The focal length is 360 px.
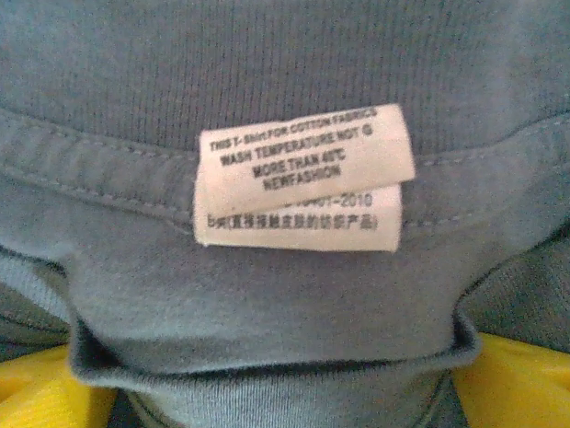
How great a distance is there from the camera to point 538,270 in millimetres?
79

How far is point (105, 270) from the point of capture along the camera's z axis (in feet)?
0.213

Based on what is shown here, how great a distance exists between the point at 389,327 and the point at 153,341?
4.5cm

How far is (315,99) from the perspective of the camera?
7.0 cm

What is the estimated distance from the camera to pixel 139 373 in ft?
0.223

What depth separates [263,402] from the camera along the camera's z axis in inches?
2.64

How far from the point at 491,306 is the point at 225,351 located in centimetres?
6.0

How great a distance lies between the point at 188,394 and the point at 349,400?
0.031 meters

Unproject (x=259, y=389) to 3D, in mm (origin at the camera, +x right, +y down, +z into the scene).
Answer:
(-5, 33, 66)

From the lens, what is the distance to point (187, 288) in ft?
0.211

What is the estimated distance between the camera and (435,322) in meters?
0.072

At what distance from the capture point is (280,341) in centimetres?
6.7

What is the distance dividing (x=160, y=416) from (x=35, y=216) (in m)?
0.048

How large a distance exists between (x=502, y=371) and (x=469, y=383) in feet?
0.049

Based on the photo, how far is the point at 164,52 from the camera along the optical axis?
0.229ft

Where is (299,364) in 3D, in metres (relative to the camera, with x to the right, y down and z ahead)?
(0.003, 0.029, 0.069)

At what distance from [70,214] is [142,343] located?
1.09 inches

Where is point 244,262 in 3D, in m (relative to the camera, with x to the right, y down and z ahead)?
(-0.007, 0.009, 0.066)
